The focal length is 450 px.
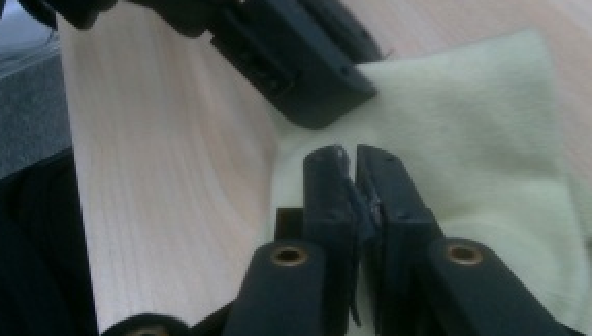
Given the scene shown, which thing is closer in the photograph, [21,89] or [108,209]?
[108,209]

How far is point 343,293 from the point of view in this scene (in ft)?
0.236

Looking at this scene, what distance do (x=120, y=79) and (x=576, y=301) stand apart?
0.179 m

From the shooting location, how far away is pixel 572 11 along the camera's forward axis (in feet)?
0.536

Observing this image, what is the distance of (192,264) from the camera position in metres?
0.145

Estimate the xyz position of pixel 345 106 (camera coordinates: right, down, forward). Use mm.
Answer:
(13, -16, 118)

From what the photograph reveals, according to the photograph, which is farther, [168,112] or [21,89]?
[21,89]

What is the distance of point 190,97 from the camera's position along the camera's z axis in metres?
0.179

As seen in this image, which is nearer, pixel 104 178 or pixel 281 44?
pixel 281 44

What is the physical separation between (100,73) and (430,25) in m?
0.141

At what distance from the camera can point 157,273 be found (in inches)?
5.72

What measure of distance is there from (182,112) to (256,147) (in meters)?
0.037

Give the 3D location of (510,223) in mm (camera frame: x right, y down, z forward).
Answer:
(53, 14, 109)

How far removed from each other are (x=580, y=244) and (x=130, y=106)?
0.532 feet

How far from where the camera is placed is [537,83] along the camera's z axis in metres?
0.118

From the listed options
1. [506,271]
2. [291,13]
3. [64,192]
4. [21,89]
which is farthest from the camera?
[21,89]

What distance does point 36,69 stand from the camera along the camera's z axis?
3.846 ft

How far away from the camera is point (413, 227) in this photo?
0.069m

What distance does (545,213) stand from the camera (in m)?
0.107

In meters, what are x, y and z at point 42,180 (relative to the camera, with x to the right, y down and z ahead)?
(-0.174, 0.008, 0.312)

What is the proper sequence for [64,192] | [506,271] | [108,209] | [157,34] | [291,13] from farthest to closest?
[64,192] > [157,34] > [108,209] > [291,13] > [506,271]

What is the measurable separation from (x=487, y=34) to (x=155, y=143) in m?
0.133

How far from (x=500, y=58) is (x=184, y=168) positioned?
10.9cm
